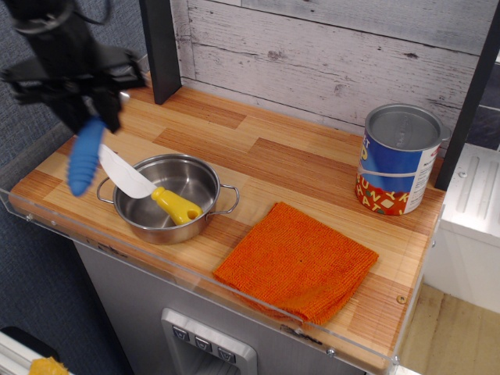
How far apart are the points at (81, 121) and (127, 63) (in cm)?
7.5
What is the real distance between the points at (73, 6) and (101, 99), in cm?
6.7
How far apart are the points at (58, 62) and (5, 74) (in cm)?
4.8
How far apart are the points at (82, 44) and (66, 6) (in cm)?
3.3
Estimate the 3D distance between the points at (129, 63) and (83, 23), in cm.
4.7
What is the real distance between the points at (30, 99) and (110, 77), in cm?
6.4
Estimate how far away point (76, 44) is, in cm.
32.5
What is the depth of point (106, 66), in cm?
34.2
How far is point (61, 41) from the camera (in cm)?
31.6
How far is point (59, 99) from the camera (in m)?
0.354
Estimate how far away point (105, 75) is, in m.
0.353
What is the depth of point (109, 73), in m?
0.359
